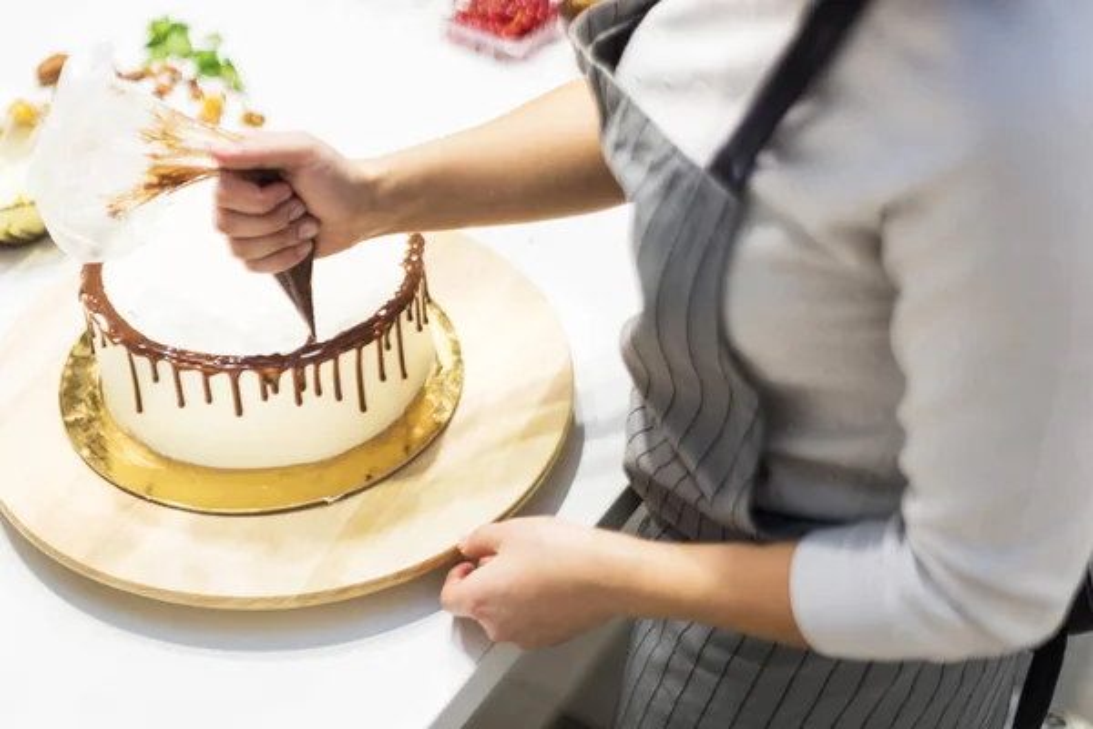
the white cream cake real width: 8.0 in
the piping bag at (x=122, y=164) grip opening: 4.0 in
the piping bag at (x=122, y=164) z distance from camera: 43.3 in
